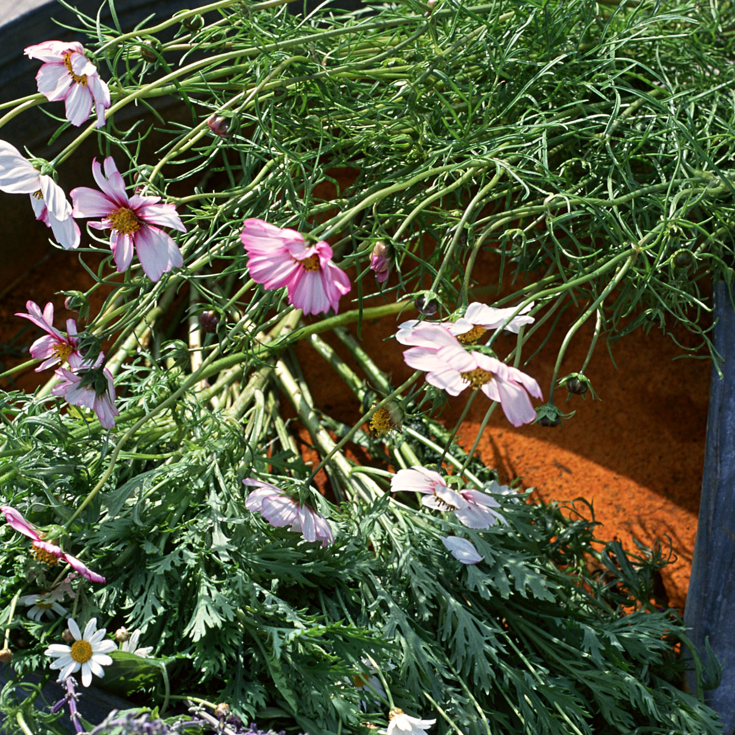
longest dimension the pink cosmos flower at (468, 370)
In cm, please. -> Approximately 6.7 cm.
